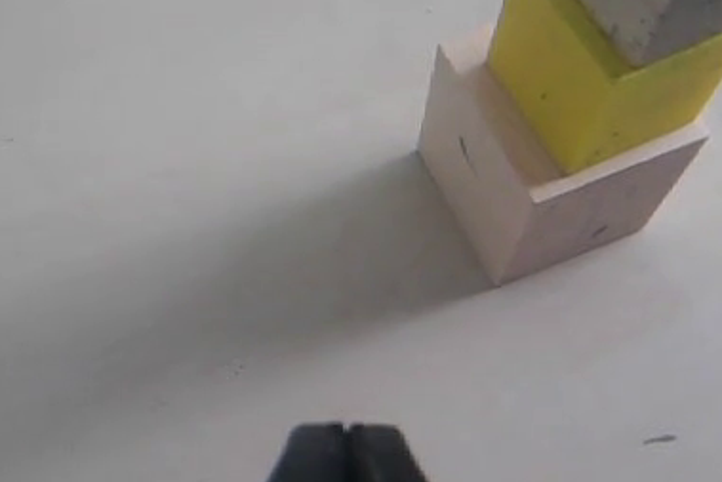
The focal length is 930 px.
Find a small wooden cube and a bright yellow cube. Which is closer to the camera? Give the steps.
Small wooden cube: at (528, 216), depth ≈ 35.8 cm
Bright yellow cube: at (591, 105), depth ≈ 31.6 cm
Comparison: 31.6 < 35.8
Closer to the camera: bright yellow cube
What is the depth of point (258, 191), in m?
0.435
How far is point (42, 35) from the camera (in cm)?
47.0
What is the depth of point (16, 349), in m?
0.395
